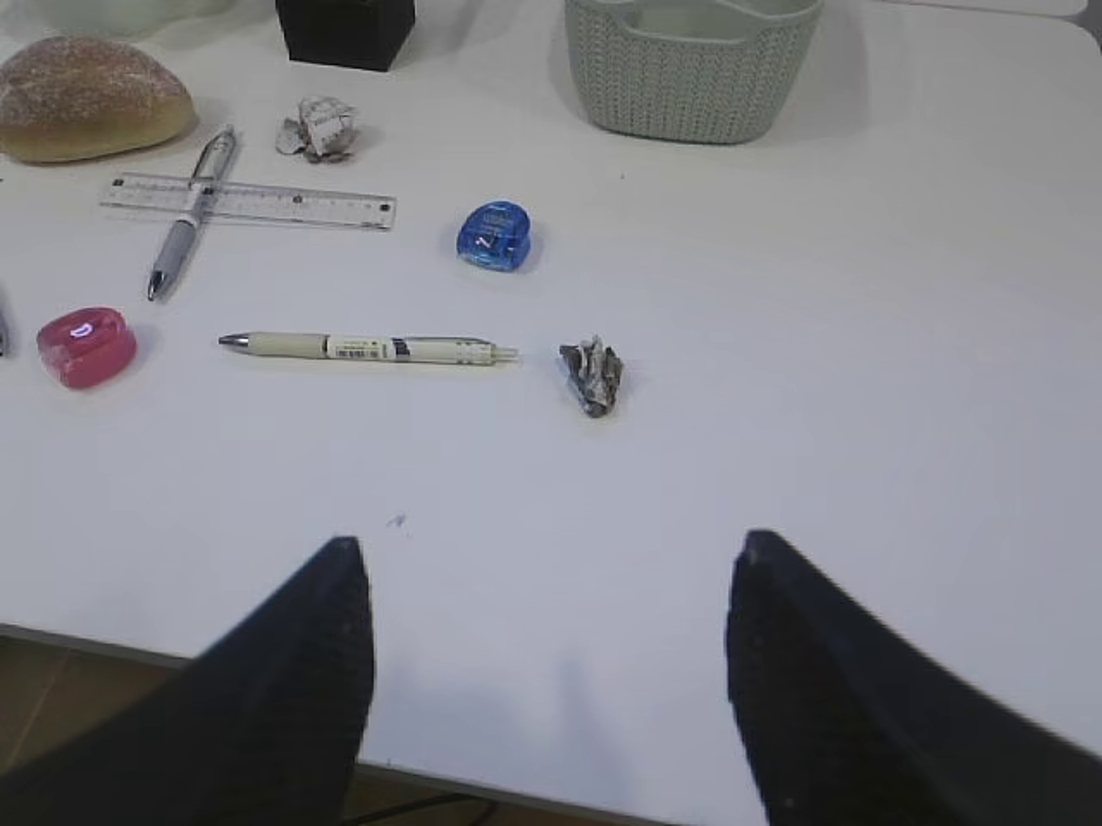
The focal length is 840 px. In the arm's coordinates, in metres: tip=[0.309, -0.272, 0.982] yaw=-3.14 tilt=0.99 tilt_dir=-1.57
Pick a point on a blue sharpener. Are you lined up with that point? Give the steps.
Blue sharpener: at (495, 241)
Going straight down, the gripper lands at: (535, 772)
Offset right in the picture ≈ -0.021 m
Offset up in the picture ≈ 0.264 m
Picture right, in the arm's axes = (cos(yaw), sin(yaw)) = (cos(-3.14), sin(-3.14)) = (-1.000, -0.002)
Picture up, in the arm's axes = (-sin(yaw), cos(yaw)) = (0.002, -1.000)
Move = offset right * picture right + offset up * picture up = -0.021 * (-1.000, -0.002) + 0.264 * (0.002, -1.000) = (0.022, -0.264) m
Goal = tip + move = (0.309, -0.272) + (0.022, -0.264) = (0.331, -0.536) m
Distance to move = sqrt(0.022^2 + (-0.264)^2) = 0.265 m
Lined up (within 0.02 m)? 0.265 >= 0.02, so no
